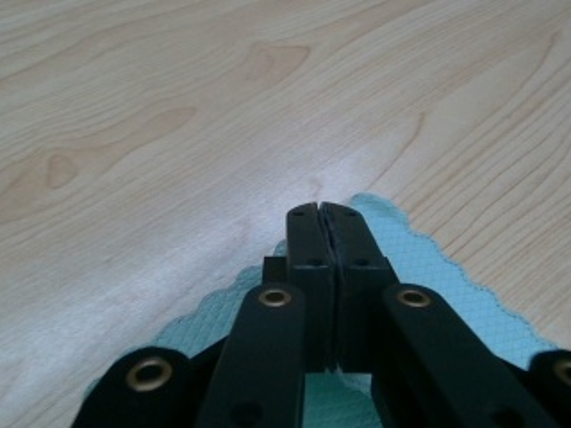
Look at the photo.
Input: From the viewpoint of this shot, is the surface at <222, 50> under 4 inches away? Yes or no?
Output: No
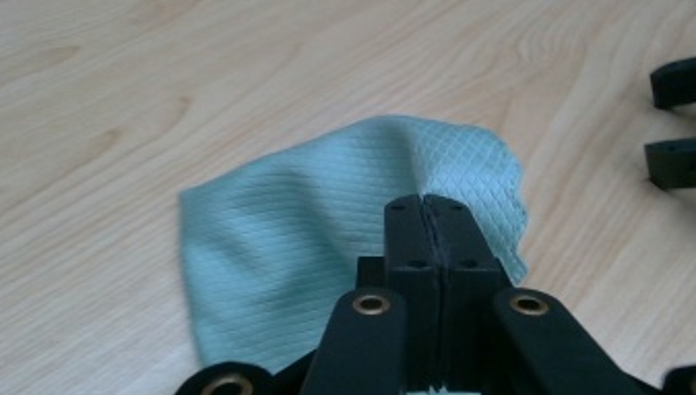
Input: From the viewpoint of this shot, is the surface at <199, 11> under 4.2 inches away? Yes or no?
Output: No
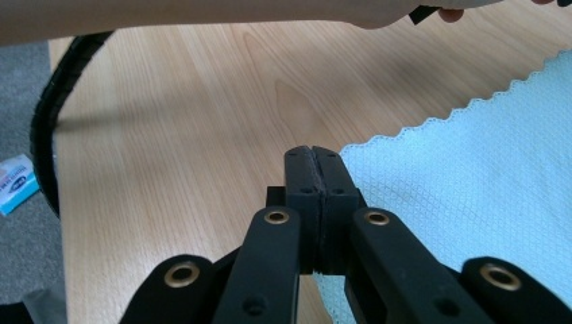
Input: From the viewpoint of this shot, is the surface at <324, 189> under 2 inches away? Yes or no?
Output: No
